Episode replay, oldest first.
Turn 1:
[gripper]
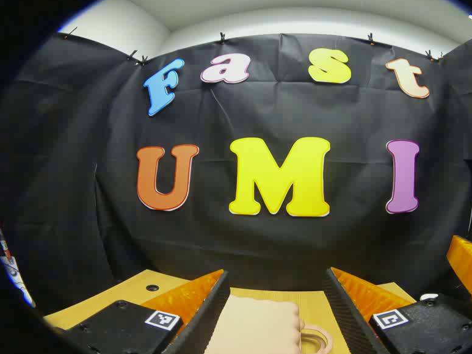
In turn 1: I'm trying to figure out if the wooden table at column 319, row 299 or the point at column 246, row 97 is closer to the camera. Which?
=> the wooden table at column 319, row 299
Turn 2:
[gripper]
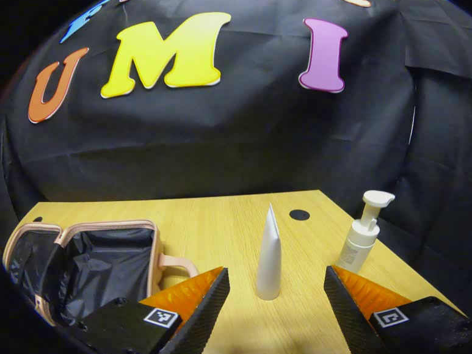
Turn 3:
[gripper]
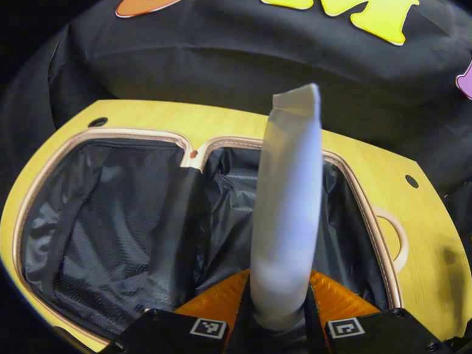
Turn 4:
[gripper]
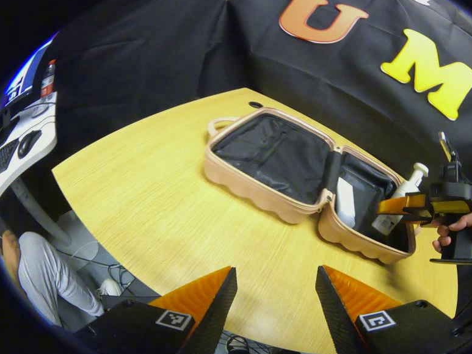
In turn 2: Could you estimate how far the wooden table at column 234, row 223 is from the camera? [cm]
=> Somewhere near 42.3 centimetres.
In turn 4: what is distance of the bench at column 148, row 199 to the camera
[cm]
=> That's 27.9 centimetres.
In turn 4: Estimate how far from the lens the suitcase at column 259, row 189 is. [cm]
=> Estimated at 28.4 centimetres.
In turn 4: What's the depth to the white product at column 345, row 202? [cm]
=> 32.4 centimetres, roughly.
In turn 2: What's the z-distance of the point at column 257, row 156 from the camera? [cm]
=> It's 50.7 centimetres away.
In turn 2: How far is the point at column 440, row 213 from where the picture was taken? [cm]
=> Depth: 36.3 centimetres.
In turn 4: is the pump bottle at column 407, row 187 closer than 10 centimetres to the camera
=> no
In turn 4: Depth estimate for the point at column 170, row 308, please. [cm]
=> Depth: 7.7 centimetres.
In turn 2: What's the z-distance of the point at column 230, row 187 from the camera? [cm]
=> Approximately 53.0 centimetres.
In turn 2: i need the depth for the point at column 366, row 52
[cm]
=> 39.2 centimetres or so.
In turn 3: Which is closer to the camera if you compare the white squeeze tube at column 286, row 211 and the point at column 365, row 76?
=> The closer one is the white squeeze tube at column 286, row 211.
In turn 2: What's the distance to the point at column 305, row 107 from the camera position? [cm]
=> 46.8 centimetres, roughly.
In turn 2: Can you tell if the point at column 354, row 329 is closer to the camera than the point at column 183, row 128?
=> yes
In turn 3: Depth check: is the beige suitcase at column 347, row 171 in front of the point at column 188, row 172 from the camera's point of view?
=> no
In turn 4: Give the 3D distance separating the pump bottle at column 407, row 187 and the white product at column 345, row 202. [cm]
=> Looks like 13.4 centimetres.
